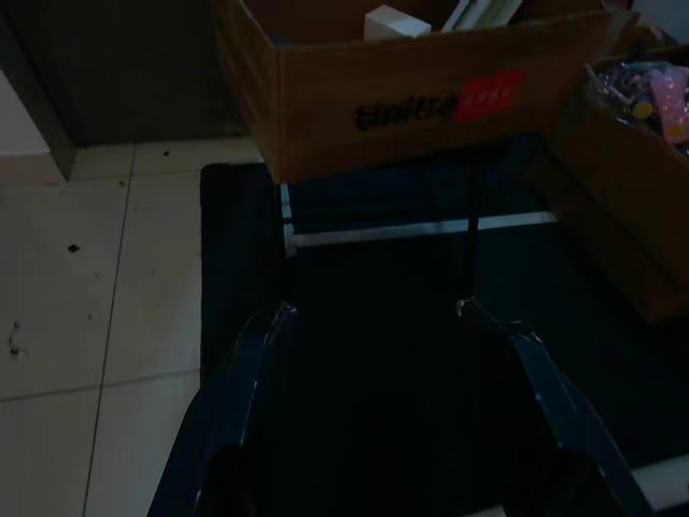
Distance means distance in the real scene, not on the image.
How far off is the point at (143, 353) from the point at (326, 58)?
0.628m
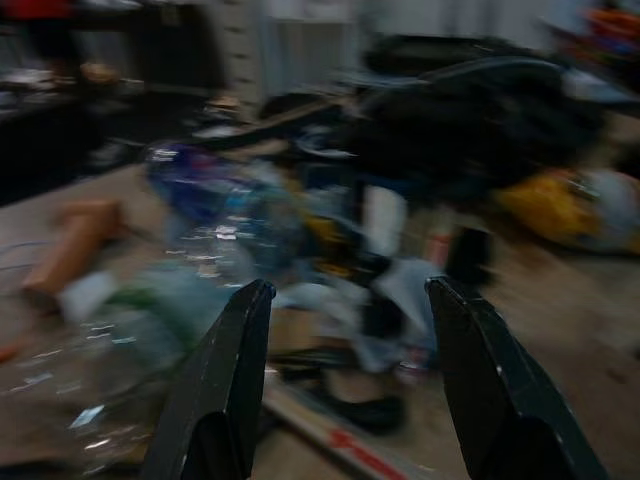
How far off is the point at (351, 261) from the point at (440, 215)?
0.119m
